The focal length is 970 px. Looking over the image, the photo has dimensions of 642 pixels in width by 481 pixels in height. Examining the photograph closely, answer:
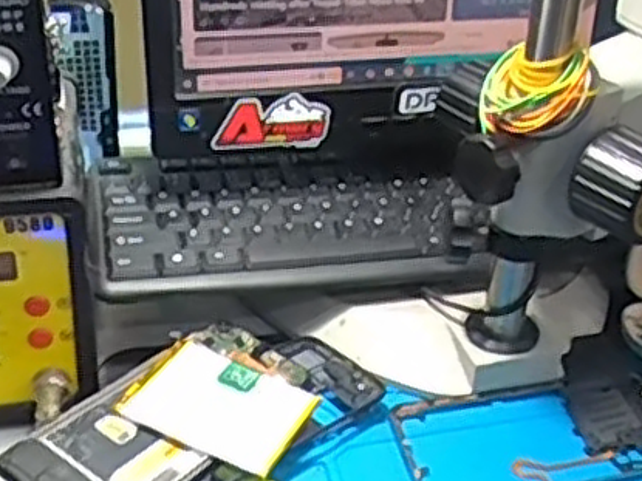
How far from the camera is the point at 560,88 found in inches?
18.09

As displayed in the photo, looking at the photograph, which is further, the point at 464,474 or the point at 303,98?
the point at 303,98

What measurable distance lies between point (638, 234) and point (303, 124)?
0.719ft

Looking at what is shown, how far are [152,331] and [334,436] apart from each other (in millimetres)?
146

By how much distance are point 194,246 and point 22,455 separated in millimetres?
158

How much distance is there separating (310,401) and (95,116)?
39.4cm

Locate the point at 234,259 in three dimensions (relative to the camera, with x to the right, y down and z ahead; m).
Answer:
(-0.050, 0.011, 0.570)

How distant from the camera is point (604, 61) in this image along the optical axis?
23.50 inches

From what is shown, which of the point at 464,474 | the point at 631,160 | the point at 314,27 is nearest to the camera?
the point at 631,160

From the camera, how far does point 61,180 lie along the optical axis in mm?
477

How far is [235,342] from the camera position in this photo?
0.563 meters

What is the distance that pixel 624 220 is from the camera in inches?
18.31

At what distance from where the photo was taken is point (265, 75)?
0.577 meters

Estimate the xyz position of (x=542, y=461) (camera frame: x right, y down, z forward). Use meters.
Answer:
(0.119, 0.119, 0.517)

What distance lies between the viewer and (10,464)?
465 mm

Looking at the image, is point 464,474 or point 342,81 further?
point 342,81

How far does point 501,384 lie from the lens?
0.550 meters

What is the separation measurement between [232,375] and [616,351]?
0.232 m

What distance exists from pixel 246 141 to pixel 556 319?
218 millimetres

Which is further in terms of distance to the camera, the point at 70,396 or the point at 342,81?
the point at 342,81

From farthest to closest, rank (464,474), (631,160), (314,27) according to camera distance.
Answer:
1. (314,27)
2. (464,474)
3. (631,160)

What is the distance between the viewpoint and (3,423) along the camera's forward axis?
0.525 meters

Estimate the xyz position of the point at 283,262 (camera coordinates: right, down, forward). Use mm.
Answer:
(-21, 12, 572)
